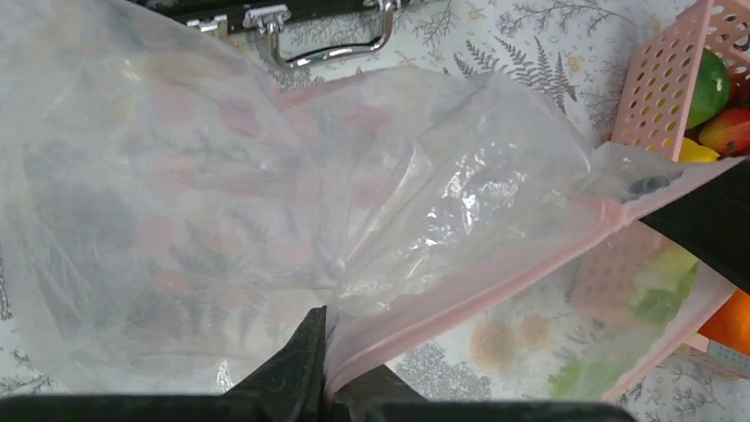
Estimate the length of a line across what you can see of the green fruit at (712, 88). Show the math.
True size ~ 5.5 cm
Endpoints: (705, 120), (719, 57)
Size in the image = sqrt((719 - 705)**2 + (120 - 57)**2) = 65 px
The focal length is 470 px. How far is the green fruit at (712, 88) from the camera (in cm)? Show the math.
Depth = focal length * true size / size in the image = 470 * 5.5 / 65 = 39.8 cm
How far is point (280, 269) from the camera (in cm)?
32.5
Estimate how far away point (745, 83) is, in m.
0.431
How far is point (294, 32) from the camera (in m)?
0.368
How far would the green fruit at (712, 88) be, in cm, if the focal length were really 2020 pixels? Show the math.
Depth = focal length * true size / size in the image = 2020 * 5.5 / 65 = 170.9 cm
